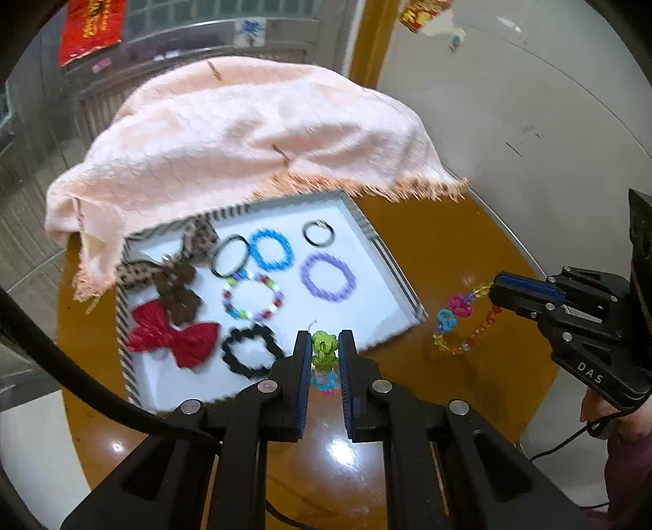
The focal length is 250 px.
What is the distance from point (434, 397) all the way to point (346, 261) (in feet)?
0.69

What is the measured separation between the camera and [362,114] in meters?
0.36

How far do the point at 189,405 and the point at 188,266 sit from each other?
24.2 centimetres

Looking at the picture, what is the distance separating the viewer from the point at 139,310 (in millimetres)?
221

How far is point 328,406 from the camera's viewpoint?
0.759 feet

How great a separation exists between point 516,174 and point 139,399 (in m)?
0.72

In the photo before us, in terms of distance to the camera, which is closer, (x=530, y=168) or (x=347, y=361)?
(x=347, y=361)

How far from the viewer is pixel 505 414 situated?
9.49 inches

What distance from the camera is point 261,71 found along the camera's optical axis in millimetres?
395

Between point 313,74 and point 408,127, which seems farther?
point 313,74

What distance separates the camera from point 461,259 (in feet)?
1.26

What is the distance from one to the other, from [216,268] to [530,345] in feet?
1.65

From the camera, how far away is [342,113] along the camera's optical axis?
35.8 centimetres

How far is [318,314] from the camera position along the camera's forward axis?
286 millimetres

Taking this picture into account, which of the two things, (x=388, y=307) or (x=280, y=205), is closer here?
(x=388, y=307)

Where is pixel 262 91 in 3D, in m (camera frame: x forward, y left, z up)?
(0.373, 0.122, 0.348)

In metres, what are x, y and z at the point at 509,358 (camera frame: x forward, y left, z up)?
(0.291, -0.278, -0.129)

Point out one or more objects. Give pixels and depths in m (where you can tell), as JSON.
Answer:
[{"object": "white tray", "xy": [366, 261], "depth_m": 0.343}, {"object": "orange-pink bracelet", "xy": [460, 323]}]
